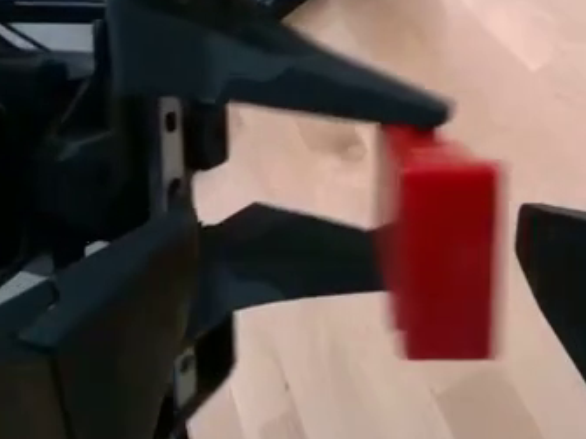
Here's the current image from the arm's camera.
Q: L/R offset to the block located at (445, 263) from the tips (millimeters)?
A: right 13
